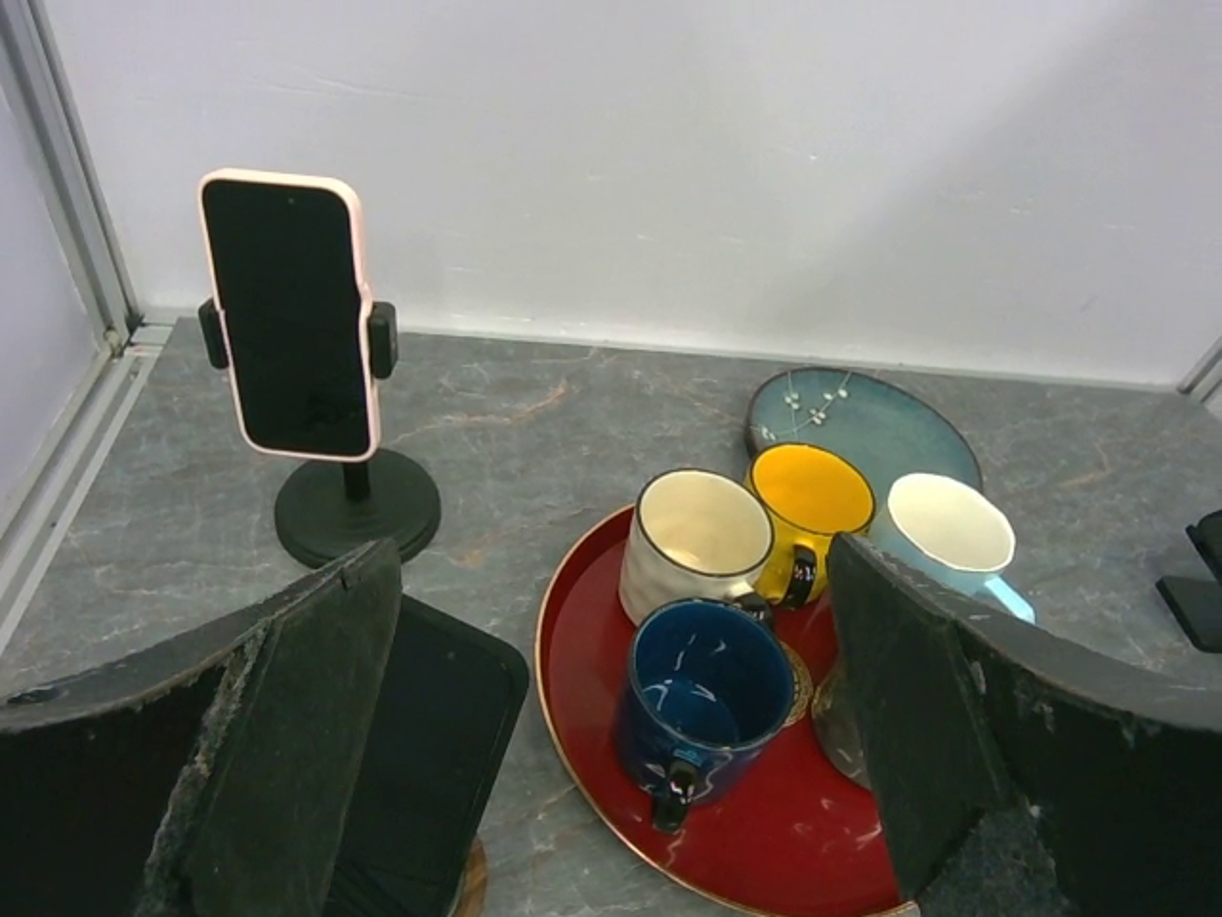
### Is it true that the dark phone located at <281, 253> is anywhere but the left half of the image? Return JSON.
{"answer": "no"}

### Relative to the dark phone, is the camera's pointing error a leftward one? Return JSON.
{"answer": "no"}

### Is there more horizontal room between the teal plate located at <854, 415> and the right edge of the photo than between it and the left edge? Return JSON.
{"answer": "no"}

